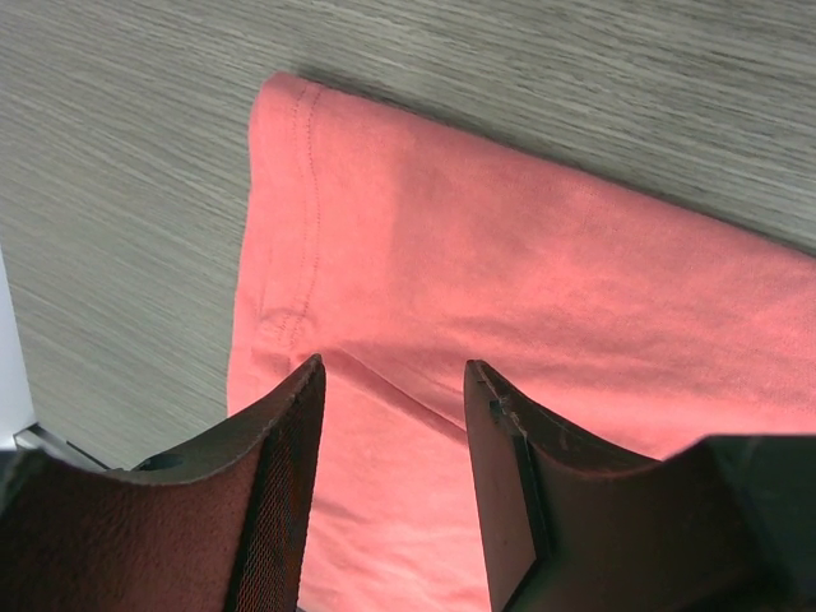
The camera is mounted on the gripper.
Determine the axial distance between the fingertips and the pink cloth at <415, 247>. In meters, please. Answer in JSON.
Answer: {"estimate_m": 0.070}
